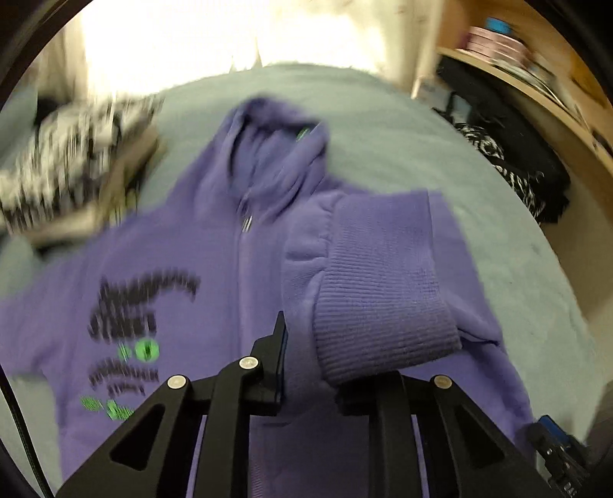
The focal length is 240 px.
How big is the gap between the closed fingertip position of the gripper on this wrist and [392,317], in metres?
0.072

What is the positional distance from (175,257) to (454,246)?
324 mm

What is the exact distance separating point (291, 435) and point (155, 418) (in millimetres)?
131

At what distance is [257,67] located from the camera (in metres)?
0.759

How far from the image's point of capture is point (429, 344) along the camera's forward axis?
6.0 cm

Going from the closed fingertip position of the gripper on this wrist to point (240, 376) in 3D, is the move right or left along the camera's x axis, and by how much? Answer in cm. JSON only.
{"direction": "left", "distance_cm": 2.0}

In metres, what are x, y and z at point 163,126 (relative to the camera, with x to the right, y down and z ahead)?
(-0.348, -0.326, 0.434)

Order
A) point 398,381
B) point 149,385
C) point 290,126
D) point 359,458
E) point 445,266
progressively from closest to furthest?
point 398,381 → point 359,458 → point 149,385 → point 445,266 → point 290,126

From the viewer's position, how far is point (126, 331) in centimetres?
17.8

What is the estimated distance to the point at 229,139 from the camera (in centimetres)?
30.8

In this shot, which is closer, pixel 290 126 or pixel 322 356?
pixel 322 356

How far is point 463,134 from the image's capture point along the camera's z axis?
69.5cm

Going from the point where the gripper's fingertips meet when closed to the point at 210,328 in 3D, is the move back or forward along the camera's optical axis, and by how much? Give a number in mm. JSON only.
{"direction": "forward", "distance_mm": 61}

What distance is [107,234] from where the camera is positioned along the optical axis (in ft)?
0.770

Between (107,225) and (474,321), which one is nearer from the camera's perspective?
(474,321)

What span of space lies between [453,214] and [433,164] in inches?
6.04

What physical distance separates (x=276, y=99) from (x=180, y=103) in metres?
0.385

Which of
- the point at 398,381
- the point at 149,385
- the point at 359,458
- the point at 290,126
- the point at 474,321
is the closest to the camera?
the point at 398,381

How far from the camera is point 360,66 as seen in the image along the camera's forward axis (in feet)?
2.834

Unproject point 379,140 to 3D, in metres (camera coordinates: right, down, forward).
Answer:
(0.146, -0.233, 0.404)

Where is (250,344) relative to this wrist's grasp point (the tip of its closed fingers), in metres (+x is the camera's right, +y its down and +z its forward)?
(-0.045, 0.035, 0.051)

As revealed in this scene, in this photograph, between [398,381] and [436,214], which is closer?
[398,381]

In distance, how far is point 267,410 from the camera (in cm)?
6.1

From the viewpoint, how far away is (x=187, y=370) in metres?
0.166

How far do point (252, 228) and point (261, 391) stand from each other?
218 mm

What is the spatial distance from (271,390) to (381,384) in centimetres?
3.4

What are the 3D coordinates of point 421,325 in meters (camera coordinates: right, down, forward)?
(0.035, 0.020, 0.062)
